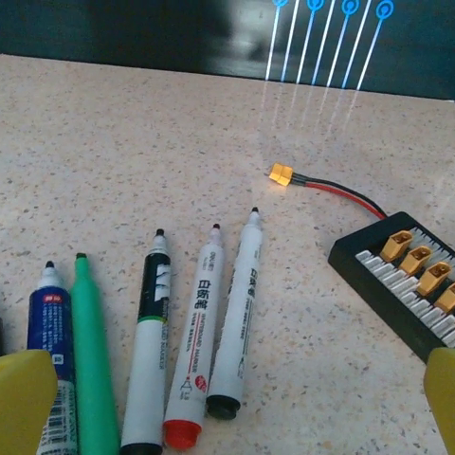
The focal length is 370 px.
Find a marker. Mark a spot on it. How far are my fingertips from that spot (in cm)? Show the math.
Where the fingertips would meet: pixel (239, 369), depth ≈ 9.3 cm
Marker: pixel (142, 426), depth ≈ 14.8 cm
Ahead = object depth − fingertip depth = 14.8 − 9.3 = 5.5 cm
Right of the fingertips ≈ -3.8 cm
Down from the fingertips ≈ 4.4 cm
Total distance = √(ahead² + right² + down²) = √(5.5² + (-3.8)² + 4.4²) = 8.0 cm
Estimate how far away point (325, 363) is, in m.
0.191
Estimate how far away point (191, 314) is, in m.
0.187
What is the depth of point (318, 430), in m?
0.167
